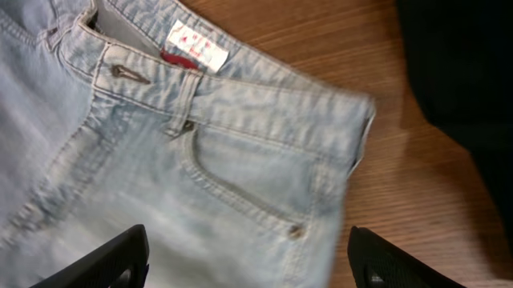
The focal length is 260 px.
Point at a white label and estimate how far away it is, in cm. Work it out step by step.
Position in the image: (191, 42)
Edge pixels: (191, 55), (203, 37)
Size in pixels = sqrt((203 - 191)^2 + (55 - 37)^2) = 22 px
True size ≈ 1.8 cm
Distance = focal length * true size / size in pixels = 260 * 1.8 / 22 = 21.3 cm
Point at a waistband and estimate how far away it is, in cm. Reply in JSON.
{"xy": [257, 100], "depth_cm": 19.8}
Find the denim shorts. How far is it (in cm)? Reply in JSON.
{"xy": [207, 153], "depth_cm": 21.0}
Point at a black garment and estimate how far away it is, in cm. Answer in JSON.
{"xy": [457, 30], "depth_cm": 14.7}
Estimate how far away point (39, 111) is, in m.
0.243
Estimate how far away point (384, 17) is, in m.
0.182
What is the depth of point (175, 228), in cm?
21.6
